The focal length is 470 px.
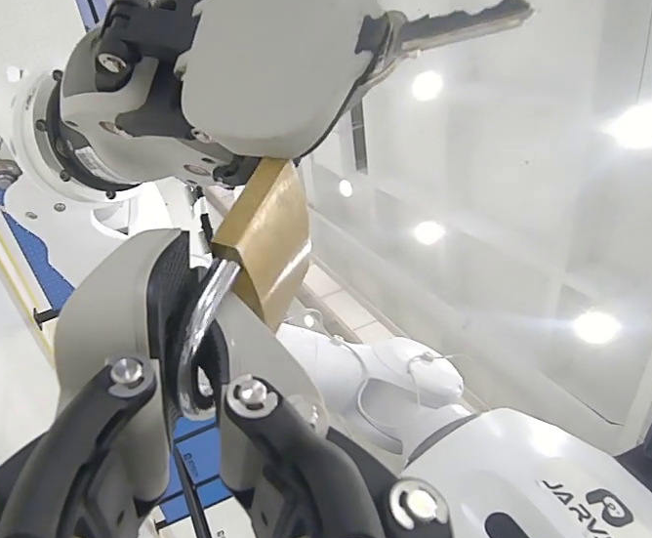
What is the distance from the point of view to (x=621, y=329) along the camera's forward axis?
7184mm

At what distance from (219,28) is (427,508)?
0.120 metres

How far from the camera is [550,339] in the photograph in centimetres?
810.5

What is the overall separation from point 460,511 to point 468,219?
8.005 meters

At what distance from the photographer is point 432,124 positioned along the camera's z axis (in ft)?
26.087

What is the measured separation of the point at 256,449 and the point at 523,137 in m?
7.607

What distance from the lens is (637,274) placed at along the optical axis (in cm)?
678.9

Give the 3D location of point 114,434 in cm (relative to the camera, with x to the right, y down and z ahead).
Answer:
(-3.8, 3.1, 8.0)

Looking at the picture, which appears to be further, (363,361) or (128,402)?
(363,361)

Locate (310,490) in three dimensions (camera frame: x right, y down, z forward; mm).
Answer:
(-2, 37, 79)

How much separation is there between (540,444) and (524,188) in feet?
24.347

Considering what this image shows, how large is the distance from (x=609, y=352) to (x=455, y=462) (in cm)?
802.5

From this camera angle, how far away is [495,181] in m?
7.601

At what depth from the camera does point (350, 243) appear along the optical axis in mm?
9767

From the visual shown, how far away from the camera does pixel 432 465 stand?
0.474 metres

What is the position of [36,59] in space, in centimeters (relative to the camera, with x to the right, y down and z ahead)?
(-164.2, -123.7, 238.7)

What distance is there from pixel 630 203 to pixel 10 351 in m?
6.899

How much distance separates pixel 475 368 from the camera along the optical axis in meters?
8.804

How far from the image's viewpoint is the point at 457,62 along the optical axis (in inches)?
283.99
